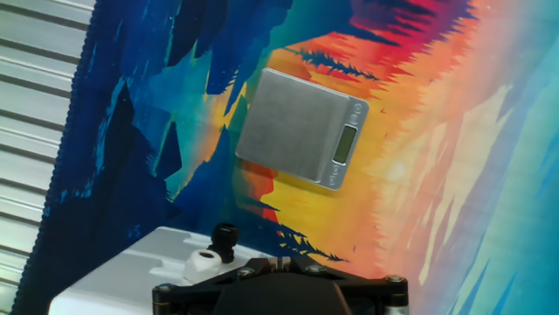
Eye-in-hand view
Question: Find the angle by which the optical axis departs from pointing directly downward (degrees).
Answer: 5

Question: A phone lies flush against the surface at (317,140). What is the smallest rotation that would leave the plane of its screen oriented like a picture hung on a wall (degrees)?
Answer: 88

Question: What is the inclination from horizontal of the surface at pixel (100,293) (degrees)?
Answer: 90

